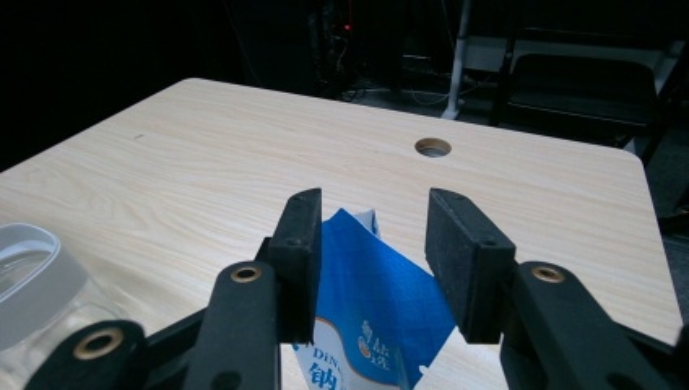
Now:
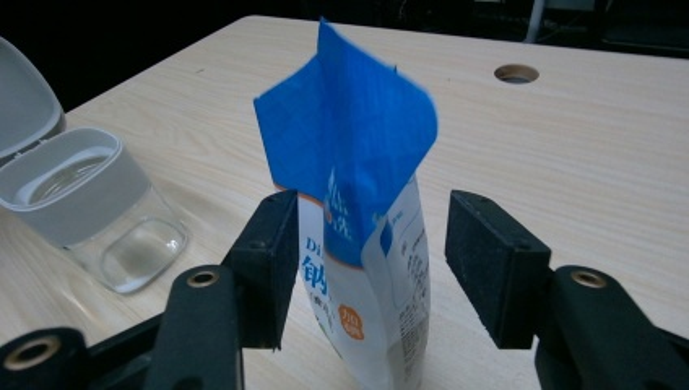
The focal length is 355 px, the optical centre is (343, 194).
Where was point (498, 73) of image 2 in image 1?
[417, 146]
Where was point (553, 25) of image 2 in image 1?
[471, 81]
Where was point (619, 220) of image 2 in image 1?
hidden
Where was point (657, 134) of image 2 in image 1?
[540, 204]
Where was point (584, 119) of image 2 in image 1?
[486, 191]
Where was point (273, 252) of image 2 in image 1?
on the gripper
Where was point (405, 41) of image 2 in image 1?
[338, 112]
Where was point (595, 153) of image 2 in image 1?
[495, 223]
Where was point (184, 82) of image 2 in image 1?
[121, 148]
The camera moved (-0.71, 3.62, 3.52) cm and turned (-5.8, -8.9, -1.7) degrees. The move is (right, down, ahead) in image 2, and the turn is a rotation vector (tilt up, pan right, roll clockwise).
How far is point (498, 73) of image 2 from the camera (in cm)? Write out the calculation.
Match in image 1: (417, 146)
Lens distortion: small
With the camera's turn undone = (417, 146) rotated by (5.8, 8.9, 1.7) degrees = (481, 109)
Parallax in y = 109 - 73 = 36 px
Pixels from centre = 109 - 194 = -85 px
Depth = (focal length * move down - pixels from centre * move ahead) / parallax = (355 * 3.62 - (-85) * 3.52) / 36 = (1285.1 - (-299.2)) / 36 = 1584.3 / 36 = 44.0 cm
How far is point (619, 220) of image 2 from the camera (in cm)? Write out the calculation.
Match in image 1: hidden, so can't triangulate
Depth by eye: about 26.1 cm
